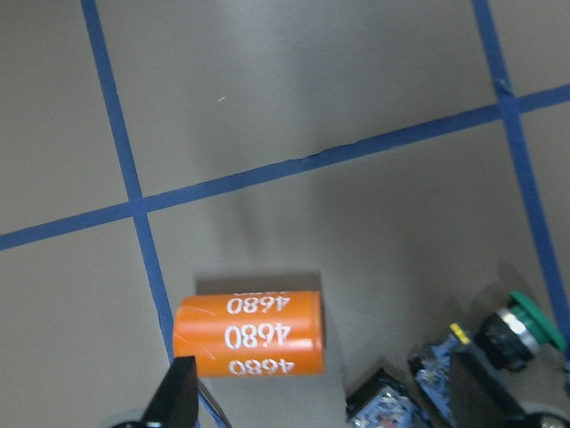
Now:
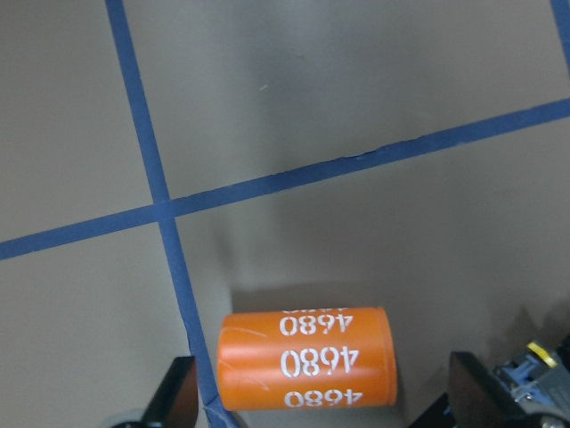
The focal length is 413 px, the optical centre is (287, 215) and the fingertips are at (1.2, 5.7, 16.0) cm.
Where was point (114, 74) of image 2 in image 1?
[94, 88]
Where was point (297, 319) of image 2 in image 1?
[242, 300]
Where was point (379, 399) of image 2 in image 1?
[309, 368]
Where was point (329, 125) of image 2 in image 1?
[278, 131]
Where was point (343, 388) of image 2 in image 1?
[277, 358]
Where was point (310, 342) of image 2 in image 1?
[250, 319]
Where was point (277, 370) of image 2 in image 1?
[222, 342]
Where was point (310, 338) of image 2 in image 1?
[251, 316]
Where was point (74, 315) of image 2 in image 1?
[62, 299]
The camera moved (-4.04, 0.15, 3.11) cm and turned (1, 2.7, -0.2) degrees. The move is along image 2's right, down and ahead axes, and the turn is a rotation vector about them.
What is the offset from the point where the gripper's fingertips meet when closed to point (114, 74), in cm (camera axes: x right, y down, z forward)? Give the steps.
Match in image 1: (94, 88)
Lens distortion: small
With the camera's turn undone = (94, 88) rotated by (-1, -2.7, 0.2) degrees = (71, 92)
Parallax in x = 71 - 114 = -43 px
Pixels from centre = 71 - 287 = -216 px
Depth = (focal length × move right - pixels from centre × move ahead) / parallax = (413 × (-4.04) - (-216) × 3.11) / (-43) = (-1668.52 - (-671.76)) / (-43) = -996.76 / (-43) = 23.2 cm
Right of the camera = (x - centre x) × depth / focal length = (114 - 287) × 23.2 / 413 = -9.7 cm
Down from the camera = (y - centre y) × depth / focal length = (74 - 215) × 23.2 / 413 = -7.9 cm
Offset = (right, down, depth) - fingertips = (-9.7, -7.9, 23.2) - (1.2, 5.7, 16.0) = (-10.9, -13.6, 7.2) cm
Would the fingertips close on that exact spot? no
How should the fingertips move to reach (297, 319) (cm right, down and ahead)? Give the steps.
Match in image 1: (242, 300)
Lens distortion: small
With the camera's turn undone = (242, 300) rotated by (-1, -2.7, 0.2) degrees = (222, 308)
Parallax in x = 222 - 297 = -75 px
Pixels from centre = 222 - 287 = -65 px
Depth = (focal length × move right - pixels from centre × move ahead) / parallax = (413 × (-4.04) - (-65) × 3.11) / (-75) = (-1668.52 - (-202.15)) / (-75) = -1466.37 / (-75) = 19.6 cm
Right of the camera = (x - centre x) × depth / focal length = (297 - 287) × 19.6 / 413 = 0.5 cm
Down from the camera = (y - centre y) × depth / focal length = (319 - 215) × 19.6 / 413 = 4.9 cm
Offset = (right, down, depth) - fingertips = (0.5, 4.9, 19.6) - (1.2, 5.7, 16.0) = (-0.7, -0.8, 3.6) cm
Would the fingertips close on that exact spot? no
